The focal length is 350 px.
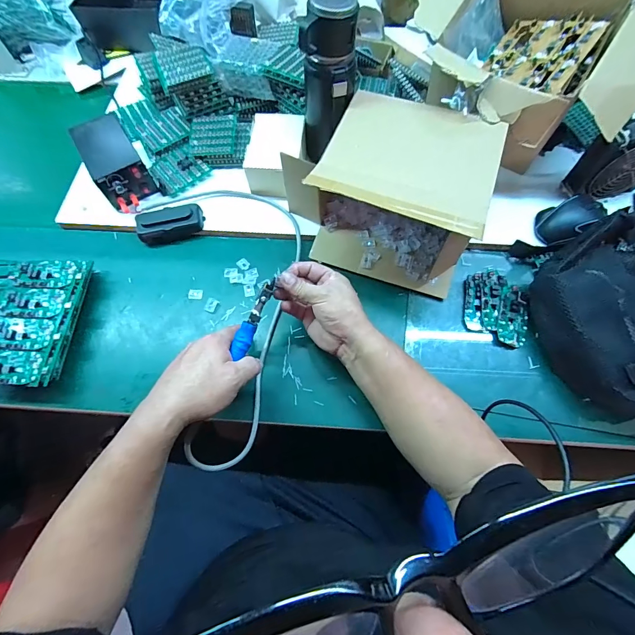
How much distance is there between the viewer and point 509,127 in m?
0.50

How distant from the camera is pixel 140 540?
359 mm

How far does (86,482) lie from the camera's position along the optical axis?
0.34 meters

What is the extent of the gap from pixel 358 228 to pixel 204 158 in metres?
0.31

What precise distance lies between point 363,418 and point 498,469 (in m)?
0.17

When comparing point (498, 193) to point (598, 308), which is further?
point (498, 193)

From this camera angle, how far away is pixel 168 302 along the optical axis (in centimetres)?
55.8

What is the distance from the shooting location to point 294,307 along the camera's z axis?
490 mm

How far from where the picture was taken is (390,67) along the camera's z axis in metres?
0.67

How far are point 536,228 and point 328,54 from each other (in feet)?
1.33

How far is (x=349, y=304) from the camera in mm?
436

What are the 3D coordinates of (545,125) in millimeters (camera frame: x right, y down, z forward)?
(318, -268, 493)

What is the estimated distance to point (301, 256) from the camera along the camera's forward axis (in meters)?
0.57

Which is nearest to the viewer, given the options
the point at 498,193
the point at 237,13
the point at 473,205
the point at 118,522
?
the point at 118,522

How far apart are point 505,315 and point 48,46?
1.09m

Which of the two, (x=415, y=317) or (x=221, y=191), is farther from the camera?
(x=221, y=191)

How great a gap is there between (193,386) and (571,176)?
66.3 centimetres

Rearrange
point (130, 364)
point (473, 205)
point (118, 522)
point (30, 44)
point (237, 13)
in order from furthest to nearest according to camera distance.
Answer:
point (30, 44)
point (237, 13)
point (130, 364)
point (473, 205)
point (118, 522)

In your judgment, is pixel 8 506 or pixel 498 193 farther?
pixel 8 506

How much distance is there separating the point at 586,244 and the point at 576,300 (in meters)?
0.08

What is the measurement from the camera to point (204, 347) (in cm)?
39.5

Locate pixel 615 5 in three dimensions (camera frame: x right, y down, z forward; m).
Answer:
(0.429, -0.449, 0.508)

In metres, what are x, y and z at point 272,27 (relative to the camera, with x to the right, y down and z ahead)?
(-0.088, -0.570, 0.693)
